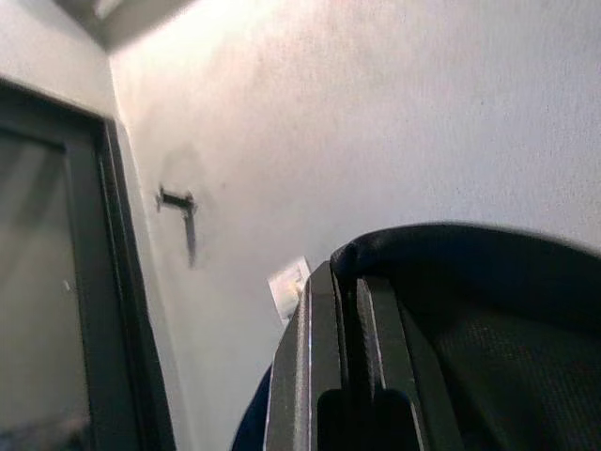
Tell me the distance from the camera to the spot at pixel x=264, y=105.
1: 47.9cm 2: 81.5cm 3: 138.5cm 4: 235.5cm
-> 2
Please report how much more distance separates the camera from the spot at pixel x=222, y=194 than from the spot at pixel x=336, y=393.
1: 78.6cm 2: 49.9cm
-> 1
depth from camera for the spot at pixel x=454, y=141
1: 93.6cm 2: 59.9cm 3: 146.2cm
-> 2
